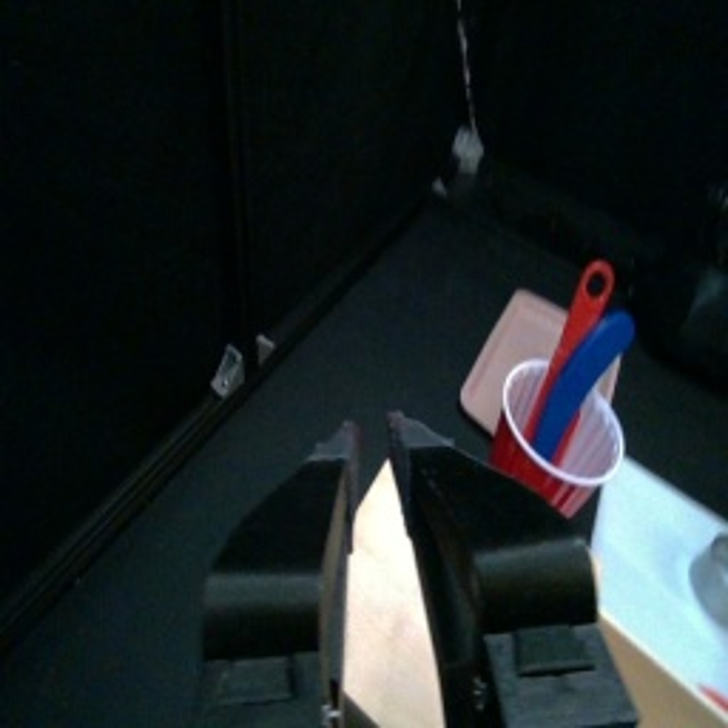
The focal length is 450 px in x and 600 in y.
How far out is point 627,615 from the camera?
1.294ft

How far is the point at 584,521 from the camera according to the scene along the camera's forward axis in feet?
1.463

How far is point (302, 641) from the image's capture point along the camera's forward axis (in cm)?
6.1

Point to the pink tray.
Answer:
[521, 336]

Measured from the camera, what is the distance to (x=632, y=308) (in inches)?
25.79
